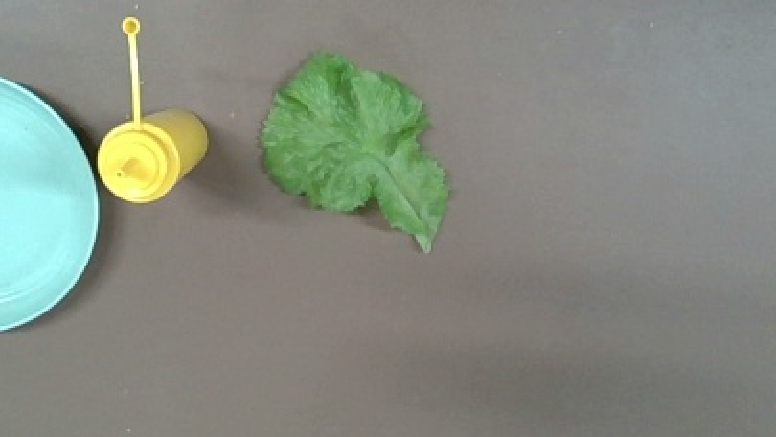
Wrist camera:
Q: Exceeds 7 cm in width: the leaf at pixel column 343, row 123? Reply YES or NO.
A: YES
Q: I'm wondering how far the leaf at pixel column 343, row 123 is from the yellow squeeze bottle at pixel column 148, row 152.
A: 17.3 cm
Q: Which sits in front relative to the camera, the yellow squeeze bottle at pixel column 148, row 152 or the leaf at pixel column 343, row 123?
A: the yellow squeeze bottle
